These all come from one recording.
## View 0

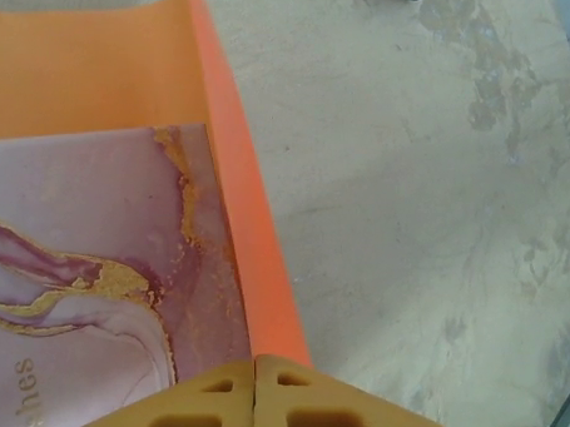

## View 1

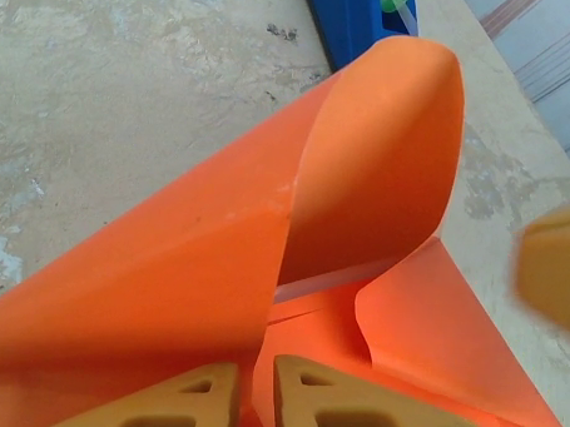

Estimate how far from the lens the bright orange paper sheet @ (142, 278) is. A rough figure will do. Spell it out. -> eight centimetres
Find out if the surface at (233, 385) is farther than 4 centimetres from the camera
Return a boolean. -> true
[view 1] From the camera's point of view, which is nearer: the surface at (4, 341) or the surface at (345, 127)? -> the surface at (4, 341)
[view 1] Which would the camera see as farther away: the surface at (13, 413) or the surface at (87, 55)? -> the surface at (87, 55)
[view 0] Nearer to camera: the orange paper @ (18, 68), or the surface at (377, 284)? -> the orange paper @ (18, 68)
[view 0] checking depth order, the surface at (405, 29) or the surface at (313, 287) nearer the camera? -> the surface at (313, 287)
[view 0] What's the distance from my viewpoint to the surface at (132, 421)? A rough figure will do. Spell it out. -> seven centimetres
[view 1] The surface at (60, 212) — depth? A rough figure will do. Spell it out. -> twenty-five centimetres
